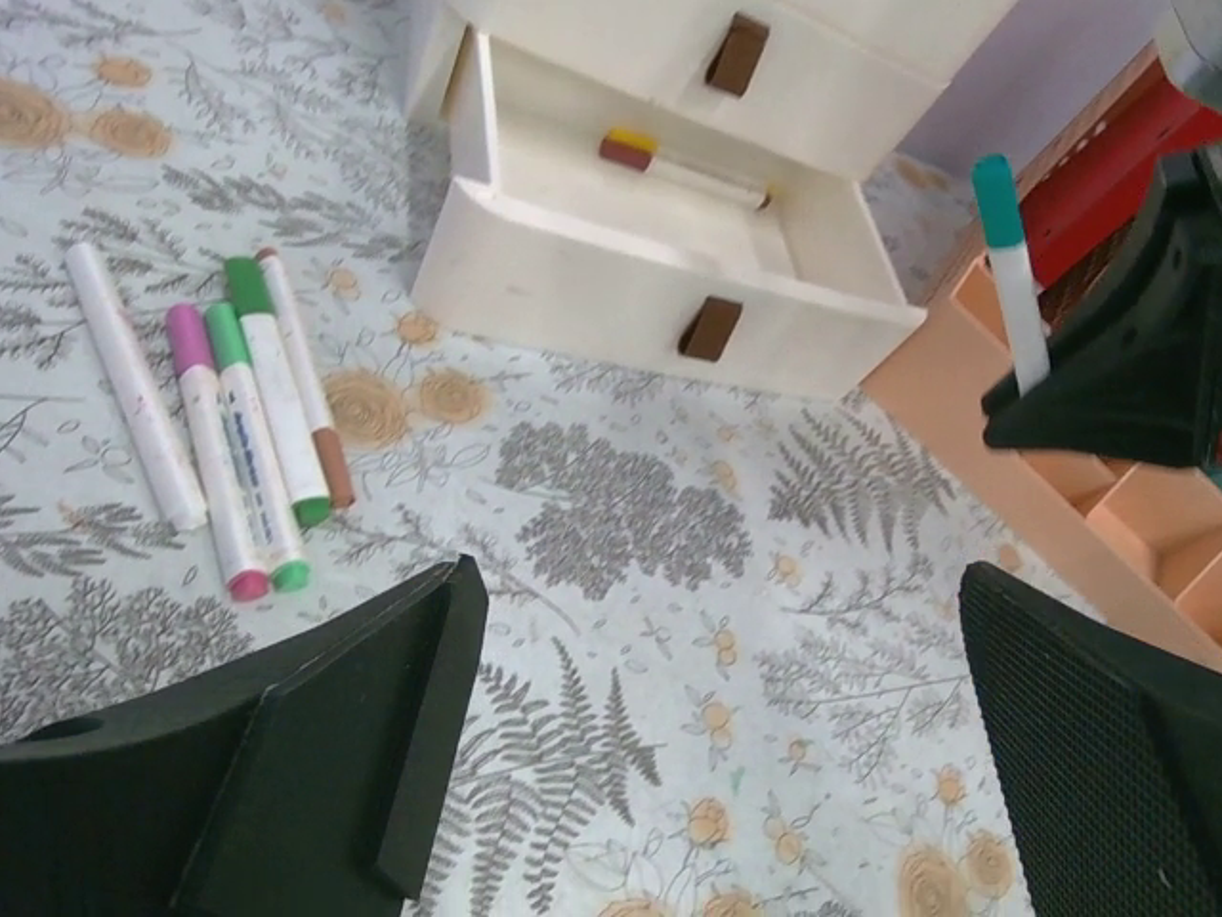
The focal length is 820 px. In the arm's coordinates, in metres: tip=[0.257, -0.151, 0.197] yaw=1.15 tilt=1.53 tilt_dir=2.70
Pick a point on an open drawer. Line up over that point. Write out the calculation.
Open drawer: pixel (568, 287)
Spot straight below the gripper: (441, 811)
Error right in the picture ≈ -0.002 m
Error up in the picture ≈ 0.217 m
Picture right, in the arm's axes = (cos(yaw), sin(yaw)) = (cos(1.15), sin(1.15)) = (0.408, 0.913)
Picture up, in the arm's axes = (-sin(yaw), cos(yaw)) = (-0.913, 0.408)
Move = error right × picture right + error up × picture up = -0.002 × (0.408, 0.913) + 0.217 × (-0.913, 0.408) = (-0.199, 0.087) m
New position = tip + move = (0.257, -0.151) + (-0.199, 0.087) = (0.058, -0.064) m
Length of the move = √((-0.199)² + 0.087²) = 0.217 m
Lined up before moving (within 0.02 m)? 0.217 ≥ 0.02, so no
